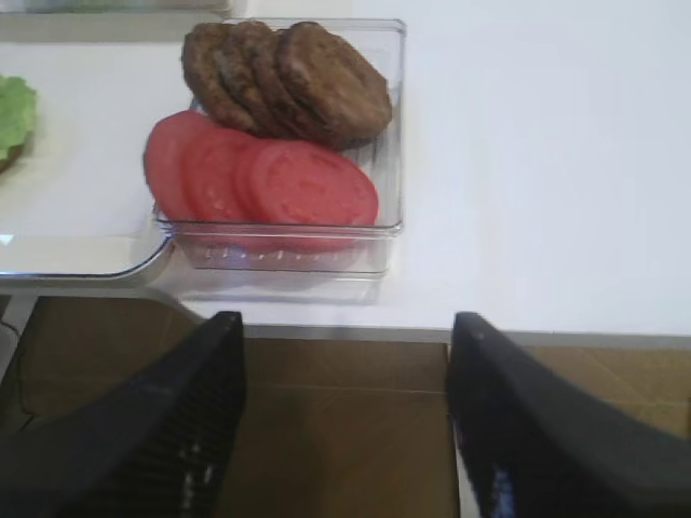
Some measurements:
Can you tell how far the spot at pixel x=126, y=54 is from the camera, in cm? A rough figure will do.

44

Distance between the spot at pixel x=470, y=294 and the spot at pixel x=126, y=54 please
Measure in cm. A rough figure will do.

34

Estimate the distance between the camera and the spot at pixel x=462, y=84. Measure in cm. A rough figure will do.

41

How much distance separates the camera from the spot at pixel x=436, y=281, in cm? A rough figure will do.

31

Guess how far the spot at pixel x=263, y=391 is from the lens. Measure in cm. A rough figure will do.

110

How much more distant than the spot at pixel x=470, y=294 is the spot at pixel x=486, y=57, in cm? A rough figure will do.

13

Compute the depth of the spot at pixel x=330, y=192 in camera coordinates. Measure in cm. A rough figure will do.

32

